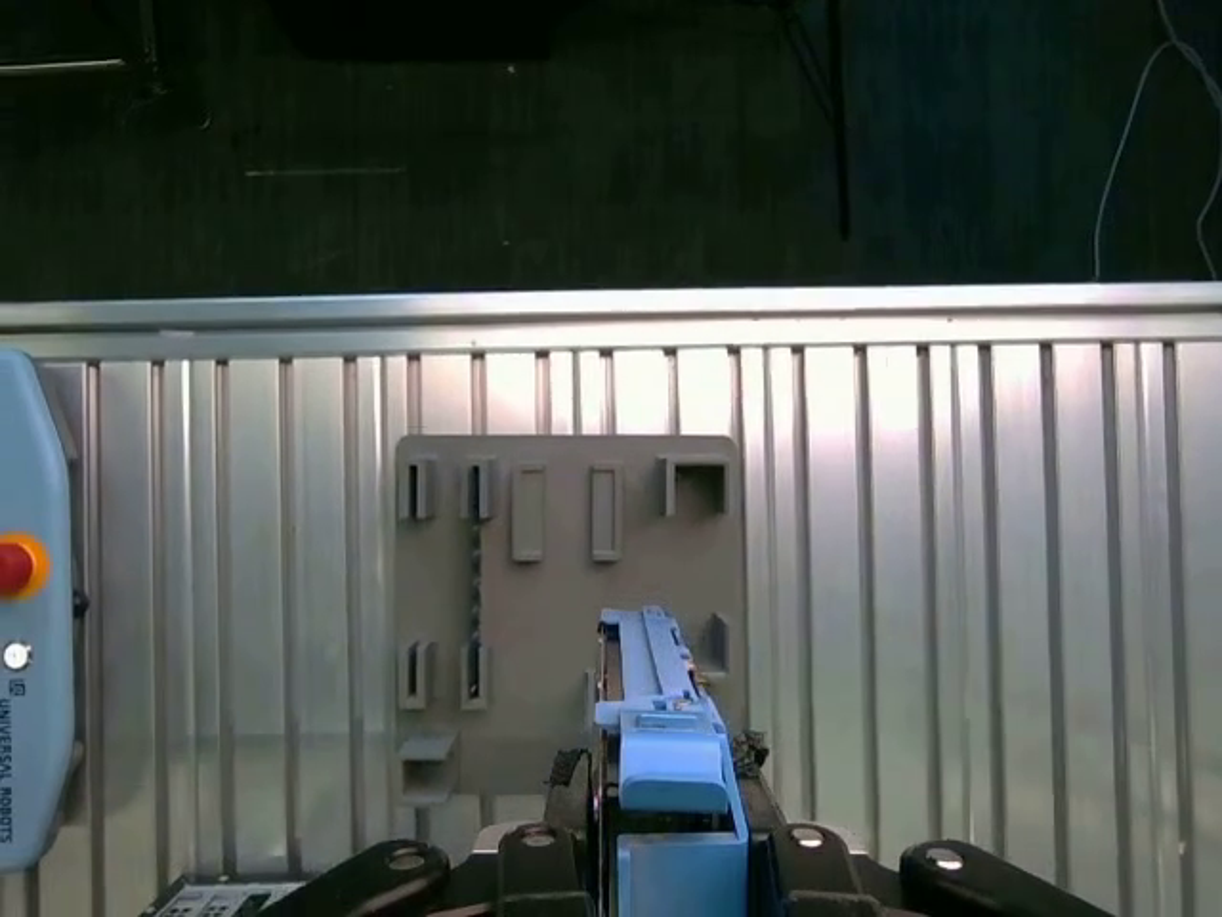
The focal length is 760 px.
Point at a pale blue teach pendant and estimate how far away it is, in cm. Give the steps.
Position in the image: (29, 631)
Edges: (39, 375), (39, 860)
Size in pixels = 860 - 375 = 485 px
True size: about 27.2 cm
Depth = focal length * true size / size in pixels = 760 * 27.2 / 485 = 42.6 cm
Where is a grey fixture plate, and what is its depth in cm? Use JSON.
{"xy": [556, 575], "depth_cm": 45.5}
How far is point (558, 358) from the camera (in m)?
0.467
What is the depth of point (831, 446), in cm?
47.1
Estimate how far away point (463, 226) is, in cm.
128.3
